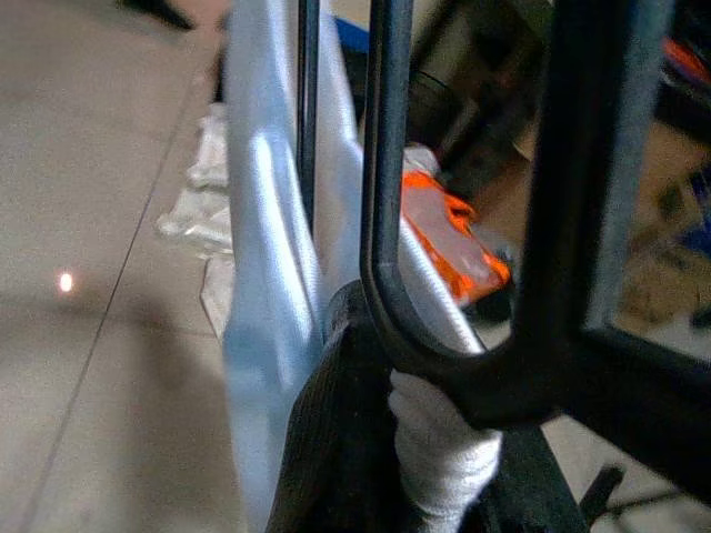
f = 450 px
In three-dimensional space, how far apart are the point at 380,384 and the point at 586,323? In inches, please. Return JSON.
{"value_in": 1.2}

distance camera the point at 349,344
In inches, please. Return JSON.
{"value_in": 2.8}

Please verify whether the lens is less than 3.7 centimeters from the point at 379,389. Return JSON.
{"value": false}

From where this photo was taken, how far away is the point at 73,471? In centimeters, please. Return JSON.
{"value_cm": 68.9}

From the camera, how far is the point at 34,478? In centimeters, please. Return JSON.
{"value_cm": 66.6}

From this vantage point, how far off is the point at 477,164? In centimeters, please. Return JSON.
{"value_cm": 111.9}

